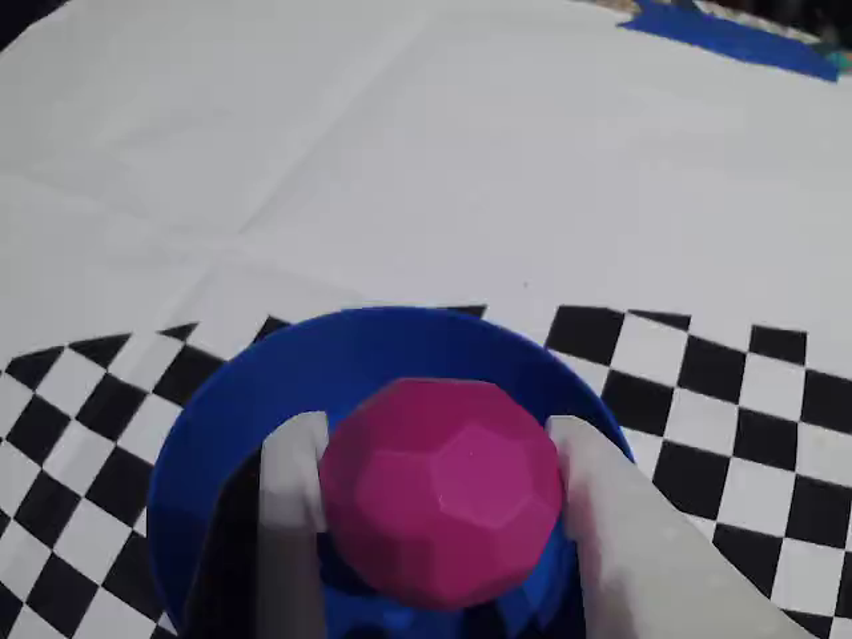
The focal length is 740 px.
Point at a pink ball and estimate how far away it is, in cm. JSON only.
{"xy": [442, 485], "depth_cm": 9.5}
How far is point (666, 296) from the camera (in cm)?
22.3
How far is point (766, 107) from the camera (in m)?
0.296
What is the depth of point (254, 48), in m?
0.331
